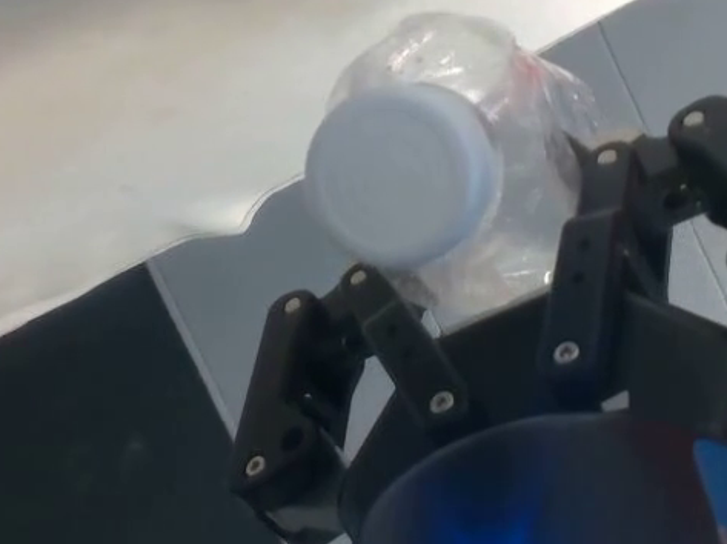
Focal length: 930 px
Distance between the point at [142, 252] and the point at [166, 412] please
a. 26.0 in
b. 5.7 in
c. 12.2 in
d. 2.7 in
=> a. 26.0 in
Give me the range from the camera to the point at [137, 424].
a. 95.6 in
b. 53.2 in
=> b. 53.2 in
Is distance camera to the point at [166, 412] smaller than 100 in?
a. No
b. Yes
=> b. Yes
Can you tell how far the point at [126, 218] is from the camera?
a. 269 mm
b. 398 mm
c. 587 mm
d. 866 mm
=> c. 587 mm
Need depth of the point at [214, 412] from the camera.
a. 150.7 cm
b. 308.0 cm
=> a. 150.7 cm
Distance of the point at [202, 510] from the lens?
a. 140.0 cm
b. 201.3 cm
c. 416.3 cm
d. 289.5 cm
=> a. 140.0 cm
